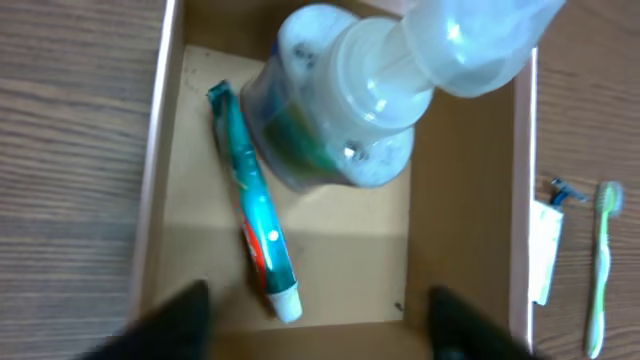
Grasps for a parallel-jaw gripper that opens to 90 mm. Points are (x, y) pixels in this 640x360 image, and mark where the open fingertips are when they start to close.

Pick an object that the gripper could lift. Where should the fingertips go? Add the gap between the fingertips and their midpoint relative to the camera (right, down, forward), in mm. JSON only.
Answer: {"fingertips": [[542, 170], [577, 208]], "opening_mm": 68, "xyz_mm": [250, 9, 337]}

